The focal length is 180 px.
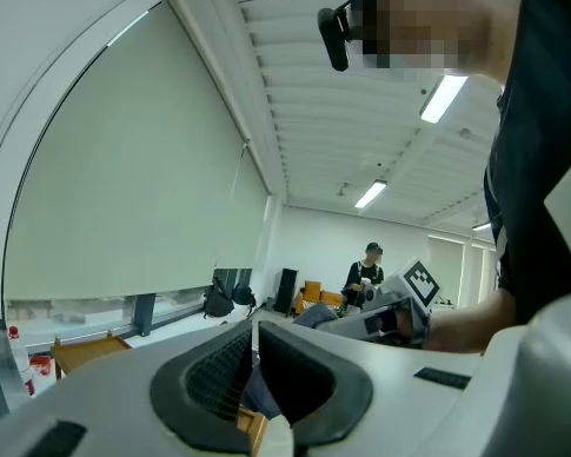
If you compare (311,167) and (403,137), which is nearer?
(403,137)

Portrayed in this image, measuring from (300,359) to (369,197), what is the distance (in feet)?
12.492

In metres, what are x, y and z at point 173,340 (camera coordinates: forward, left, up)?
(0.066, 0.053, -0.056)

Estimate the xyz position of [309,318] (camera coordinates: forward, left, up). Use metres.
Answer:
(0.219, -0.034, -0.117)

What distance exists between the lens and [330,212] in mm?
4951

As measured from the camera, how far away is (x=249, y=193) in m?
2.858

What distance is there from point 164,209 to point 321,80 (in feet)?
6.663

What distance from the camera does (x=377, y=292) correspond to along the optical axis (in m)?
0.269

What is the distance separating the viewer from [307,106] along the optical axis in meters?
2.047

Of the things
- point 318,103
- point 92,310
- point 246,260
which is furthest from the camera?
point 246,260

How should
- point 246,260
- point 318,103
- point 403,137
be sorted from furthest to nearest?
point 246,260
point 403,137
point 318,103

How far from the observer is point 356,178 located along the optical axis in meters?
3.528

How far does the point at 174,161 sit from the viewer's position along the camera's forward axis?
1.071 metres

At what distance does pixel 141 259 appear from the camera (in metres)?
0.866

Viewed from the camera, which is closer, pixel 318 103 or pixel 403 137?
pixel 318 103

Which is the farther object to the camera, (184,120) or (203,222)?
(203,222)

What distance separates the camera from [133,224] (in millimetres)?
787

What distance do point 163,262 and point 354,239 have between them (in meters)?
4.559

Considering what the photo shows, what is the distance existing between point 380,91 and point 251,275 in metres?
3.818

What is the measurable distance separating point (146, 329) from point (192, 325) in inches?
19.68

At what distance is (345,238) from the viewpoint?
15.516 feet

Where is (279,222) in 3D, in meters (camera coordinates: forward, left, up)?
(4.765, 0.154, 0.176)

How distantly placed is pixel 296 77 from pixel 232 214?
1836mm
